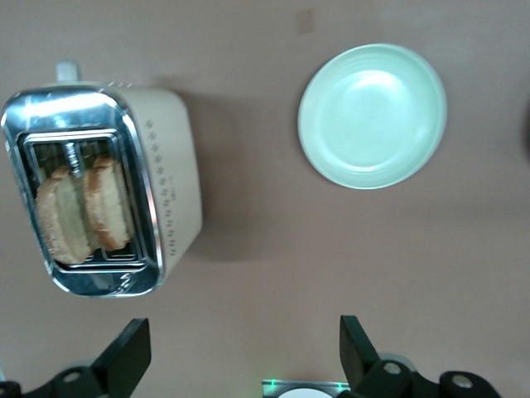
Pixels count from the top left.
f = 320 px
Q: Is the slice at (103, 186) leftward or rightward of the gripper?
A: Left.
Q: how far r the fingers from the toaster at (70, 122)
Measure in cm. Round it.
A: 29 centimetres.
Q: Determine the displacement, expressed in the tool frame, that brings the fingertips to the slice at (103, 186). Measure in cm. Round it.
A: 15 centimetres to the left, 6 centimetres up, 16 centimetres forward.
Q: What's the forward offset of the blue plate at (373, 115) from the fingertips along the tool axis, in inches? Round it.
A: 13 inches.
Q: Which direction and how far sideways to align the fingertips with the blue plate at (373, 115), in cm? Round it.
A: 16 centimetres to the right.
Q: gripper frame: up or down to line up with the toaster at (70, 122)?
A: Up.
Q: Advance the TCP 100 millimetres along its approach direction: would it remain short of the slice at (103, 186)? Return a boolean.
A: True
